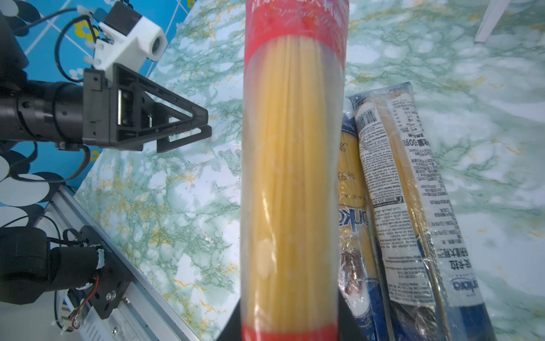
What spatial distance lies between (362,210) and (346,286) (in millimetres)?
74

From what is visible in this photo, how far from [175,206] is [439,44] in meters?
0.491

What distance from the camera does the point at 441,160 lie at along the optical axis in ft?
0.740

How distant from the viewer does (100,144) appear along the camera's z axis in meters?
0.167

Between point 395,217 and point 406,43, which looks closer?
point 395,217

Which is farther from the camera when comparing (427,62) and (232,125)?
(232,125)

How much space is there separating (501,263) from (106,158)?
73.5cm

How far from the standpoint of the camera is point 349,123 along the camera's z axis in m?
0.256

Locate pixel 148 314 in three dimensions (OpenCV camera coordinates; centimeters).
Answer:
(-21.7, 21.6, 29.4)

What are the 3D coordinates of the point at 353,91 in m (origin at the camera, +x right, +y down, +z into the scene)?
(0.102, -0.108, 0.297)

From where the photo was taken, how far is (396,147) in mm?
214

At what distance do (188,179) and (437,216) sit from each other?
1.235 feet

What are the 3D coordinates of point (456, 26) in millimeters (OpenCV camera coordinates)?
(242, -189, 274)

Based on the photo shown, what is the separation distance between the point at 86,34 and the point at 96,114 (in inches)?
21.04

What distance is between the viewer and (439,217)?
0.183 m

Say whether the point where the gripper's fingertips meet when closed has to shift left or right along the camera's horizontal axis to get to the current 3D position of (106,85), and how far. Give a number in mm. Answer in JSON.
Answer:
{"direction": "left", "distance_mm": 165}

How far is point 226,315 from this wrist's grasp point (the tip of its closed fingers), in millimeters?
225

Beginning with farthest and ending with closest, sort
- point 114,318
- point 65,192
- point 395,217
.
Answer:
point 65,192, point 114,318, point 395,217

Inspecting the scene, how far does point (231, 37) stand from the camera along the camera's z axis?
1.522 ft

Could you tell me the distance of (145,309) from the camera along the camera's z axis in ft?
0.982

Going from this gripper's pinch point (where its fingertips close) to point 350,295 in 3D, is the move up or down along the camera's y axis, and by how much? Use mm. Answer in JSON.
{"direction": "down", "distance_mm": 67}

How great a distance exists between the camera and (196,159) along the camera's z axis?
36.9 centimetres

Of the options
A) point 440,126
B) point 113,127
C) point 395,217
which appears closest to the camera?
point 113,127

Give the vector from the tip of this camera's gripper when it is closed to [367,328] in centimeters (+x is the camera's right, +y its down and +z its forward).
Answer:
(7.2, 8.7, 7.7)

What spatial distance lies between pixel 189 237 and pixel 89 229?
26.9 centimetres

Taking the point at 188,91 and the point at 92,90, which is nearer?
the point at 92,90

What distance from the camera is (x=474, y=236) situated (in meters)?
0.194
